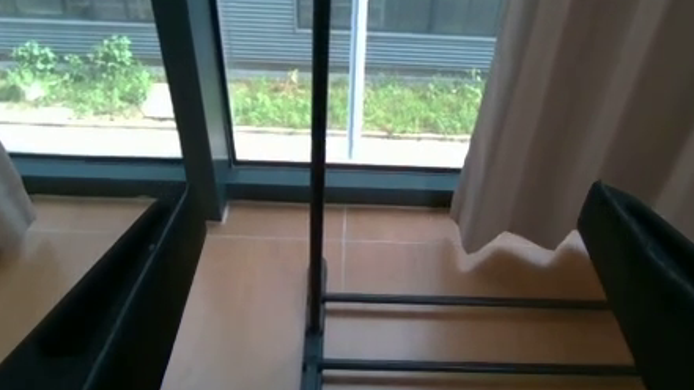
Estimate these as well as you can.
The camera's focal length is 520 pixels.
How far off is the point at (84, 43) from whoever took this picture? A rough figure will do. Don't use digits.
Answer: one hundred twelve centimetres
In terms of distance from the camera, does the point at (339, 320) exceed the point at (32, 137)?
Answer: no
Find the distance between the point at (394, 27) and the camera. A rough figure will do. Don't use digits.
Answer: one hundred twelve centimetres
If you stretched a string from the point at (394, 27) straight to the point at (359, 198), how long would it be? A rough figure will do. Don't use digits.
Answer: forty-two centimetres
